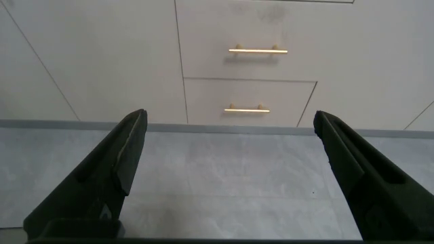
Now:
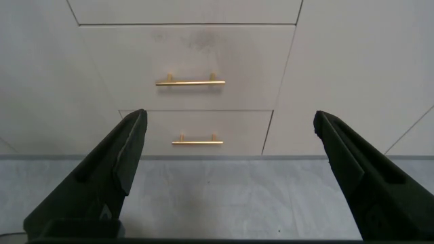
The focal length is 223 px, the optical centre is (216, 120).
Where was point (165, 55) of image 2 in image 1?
[240, 26]
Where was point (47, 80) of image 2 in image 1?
[132, 46]
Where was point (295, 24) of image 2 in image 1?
[352, 3]
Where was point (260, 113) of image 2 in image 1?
[305, 84]
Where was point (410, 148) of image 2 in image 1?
[426, 125]
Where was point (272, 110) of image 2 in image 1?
[315, 82]
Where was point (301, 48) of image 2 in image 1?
[352, 24]
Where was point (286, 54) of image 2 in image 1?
[339, 29]
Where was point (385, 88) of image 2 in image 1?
[414, 63]
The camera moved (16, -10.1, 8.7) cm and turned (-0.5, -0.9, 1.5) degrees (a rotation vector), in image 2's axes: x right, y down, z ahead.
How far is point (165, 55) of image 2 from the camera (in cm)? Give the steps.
Same point in image 1: (240, 26)
Lens distortion: small
Corrected for the turn = (240, 26) rotated by (0.5, 0.9, -1.5) degrees = (241, 23)
Disparity in x = 241 − 165 = 76 px
Pixels from centre = 241 − 216 = 25 px
Depth = (focal length × move right − pixels from centre × move ahead) ÷ disparity = (223 × 16 − 25 × 8.7) ÷ 76 = (3568 − 217.5) ÷ 76 = 3350.5 ÷ 76 = 44.1 cm
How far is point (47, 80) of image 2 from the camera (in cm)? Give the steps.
Same point in image 1: (132, 46)
Lens distortion: small
Corrected for the turn = (132, 46) rotated by (0.5, 0.9, -1.5) degrees = (134, 46)
Disparity in x = 134 − 47 = 87 px
Pixels from centre = 134 − 216 = -82 px
Depth = (focal length × move right − pixels from centre × move ahead) ÷ disparity = (223 × 16 − (-82) × 8.7) ÷ 87 = (3568 − (-713.4)) ÷ 87 = 4281.4 ÷ 87 = 49.2 cm
